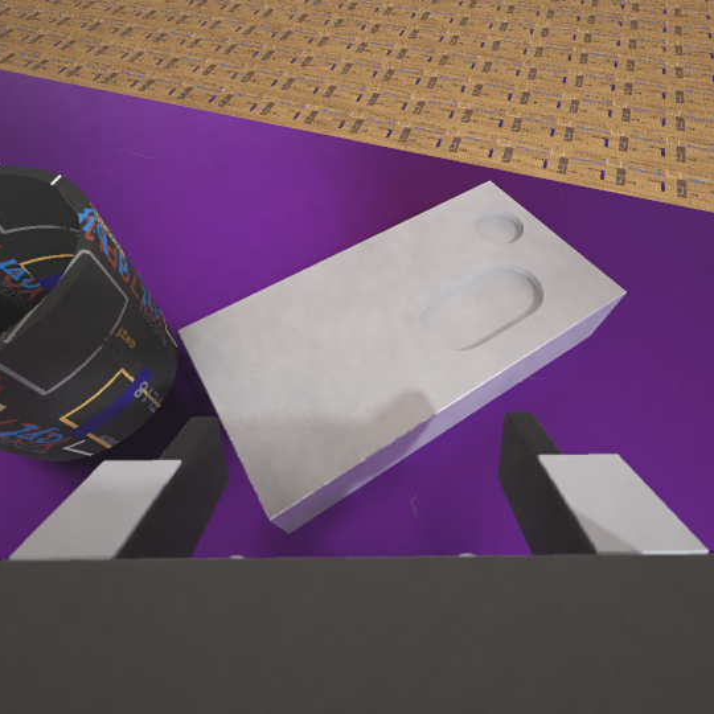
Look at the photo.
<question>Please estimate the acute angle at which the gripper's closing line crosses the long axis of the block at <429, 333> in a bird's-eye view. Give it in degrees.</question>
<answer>32 degrees</answer>
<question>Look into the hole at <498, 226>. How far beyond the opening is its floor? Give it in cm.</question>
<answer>0.3 cm</answer>
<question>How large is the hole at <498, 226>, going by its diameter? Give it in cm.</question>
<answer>2.3 cm</answer>
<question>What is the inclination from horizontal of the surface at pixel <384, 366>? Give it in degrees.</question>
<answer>0 degrees</answer>
